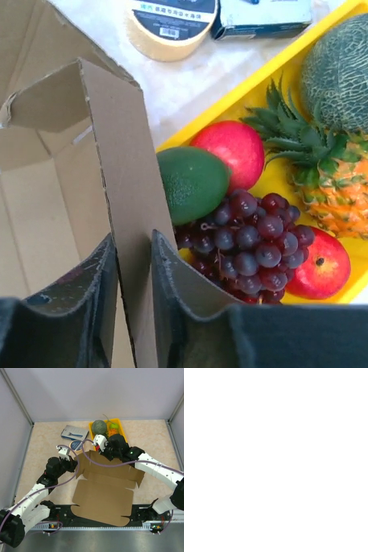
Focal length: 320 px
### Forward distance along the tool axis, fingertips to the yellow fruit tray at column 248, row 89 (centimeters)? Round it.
~20 cm.

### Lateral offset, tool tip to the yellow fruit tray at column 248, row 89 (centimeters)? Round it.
Right: 11 cm.

